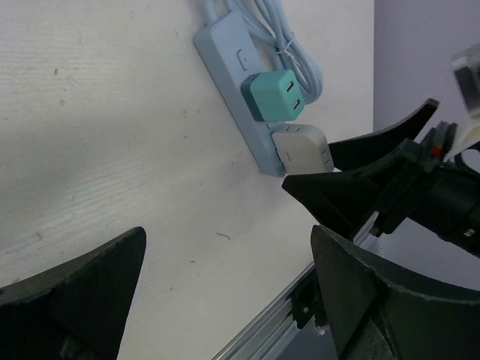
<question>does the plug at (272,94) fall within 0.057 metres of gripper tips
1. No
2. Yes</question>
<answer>1. No</answer>
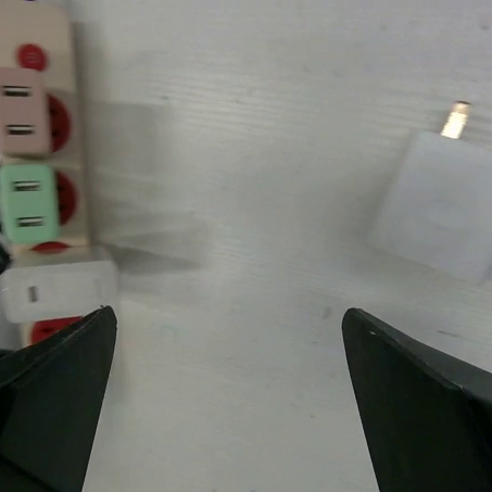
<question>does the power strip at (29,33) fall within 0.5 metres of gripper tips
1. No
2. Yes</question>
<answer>2. Yes</answer>
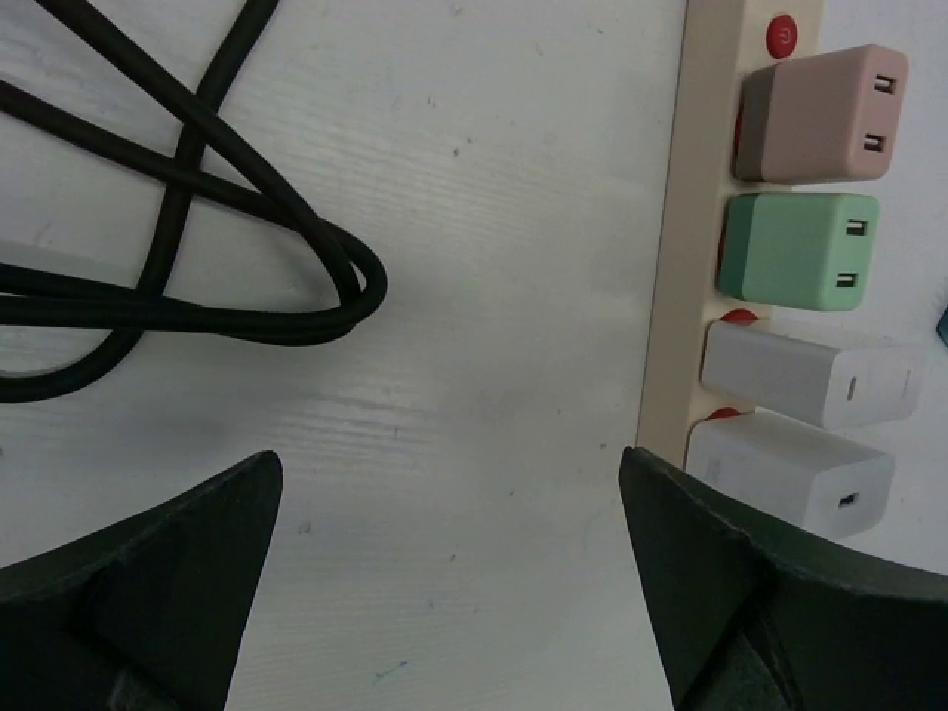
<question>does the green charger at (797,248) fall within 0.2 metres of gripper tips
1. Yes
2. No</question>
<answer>1. Yes</answer>
